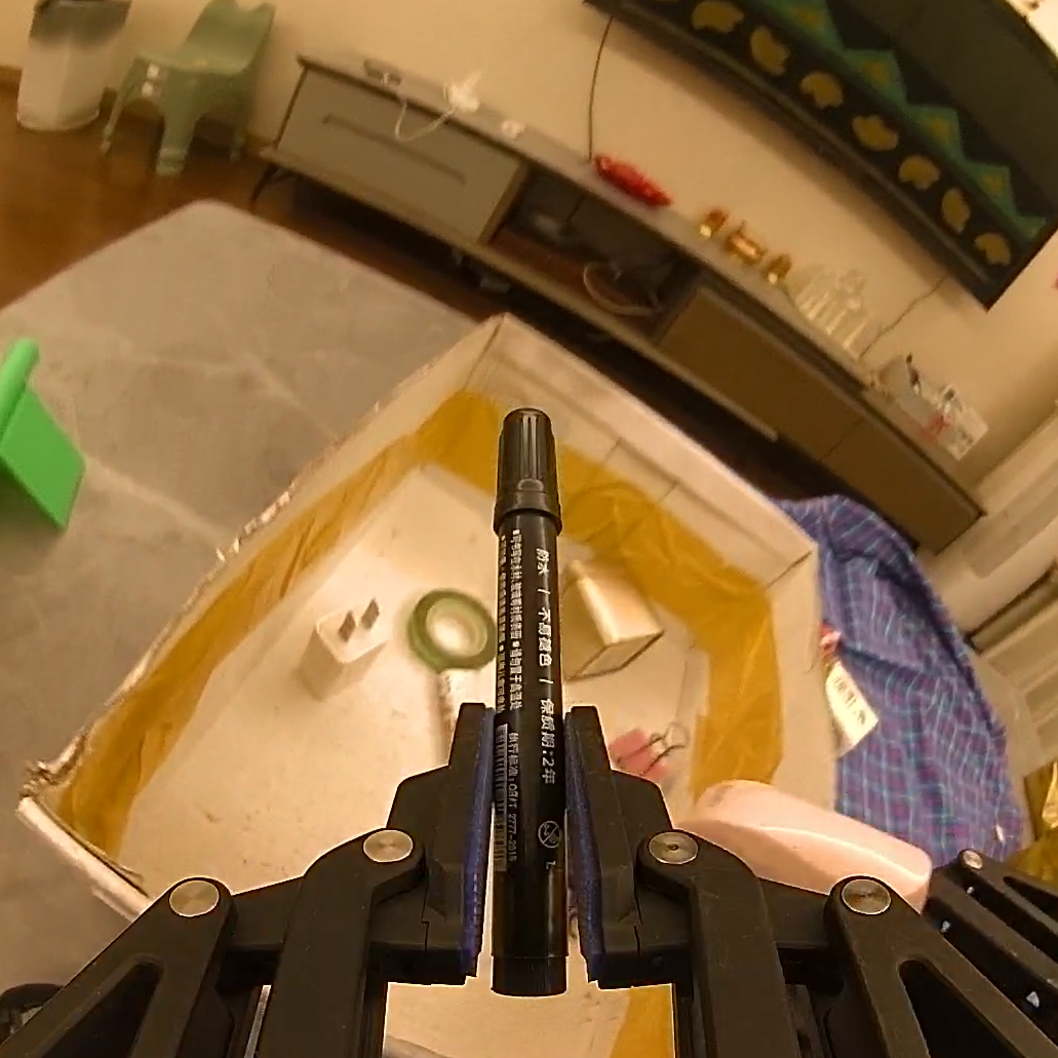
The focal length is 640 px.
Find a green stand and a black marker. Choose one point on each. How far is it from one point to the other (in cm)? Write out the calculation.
Green stand: pixel (45, 452), depth: about 23.7 cm
Black marker: pixel (527, 620), depth: about 12.8 cm
Difference in the image plane: about 23.7 cm
Depth difference = 23.7 - 12.8 = 10.9 cm
Total distance = sqrt(difference in the image plane^2 + depth difference^2) = sqrt(23.7^2 + 10.9^2) = 26.1 cm
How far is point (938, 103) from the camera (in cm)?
103.3
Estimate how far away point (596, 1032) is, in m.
0.23
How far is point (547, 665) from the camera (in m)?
0.12
